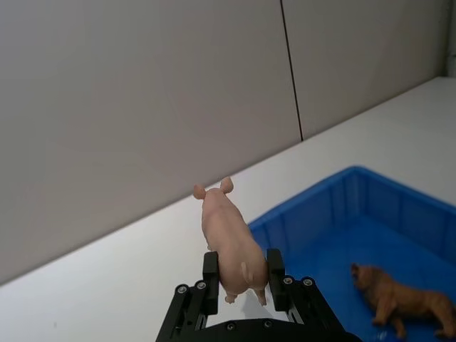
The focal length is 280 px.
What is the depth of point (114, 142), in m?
0.44
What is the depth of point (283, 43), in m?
0.50
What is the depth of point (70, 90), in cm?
39.1
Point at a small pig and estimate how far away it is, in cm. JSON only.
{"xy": [243, 266], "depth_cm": 16.8}
